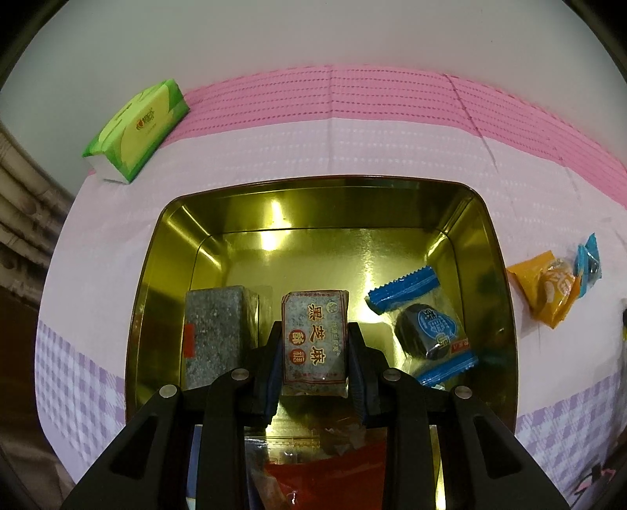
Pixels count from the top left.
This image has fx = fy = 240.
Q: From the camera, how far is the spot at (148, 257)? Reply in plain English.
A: The range from the camera to the spot at (148, 257) is 10.6 cm.
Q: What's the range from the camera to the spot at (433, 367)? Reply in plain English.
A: The distance from the camera to the spot at (433, 367) comes out to 10.3 cm.
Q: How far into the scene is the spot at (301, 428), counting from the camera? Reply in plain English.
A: The spot at (301, 428) is at a depth of 10.6 cm.
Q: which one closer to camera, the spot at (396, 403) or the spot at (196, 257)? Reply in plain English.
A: Weighing the spot at (396, 403) against the spot at (196, 257) for camera distance, the nearer is the spot at (396, 403).
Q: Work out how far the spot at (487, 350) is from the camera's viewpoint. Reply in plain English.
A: The camera sees the spot at (487, 350) at a depth of 9.1 cm.
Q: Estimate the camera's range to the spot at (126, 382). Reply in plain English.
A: Measured from the camera, the spot at (126, 382) is 8.2 cm away.
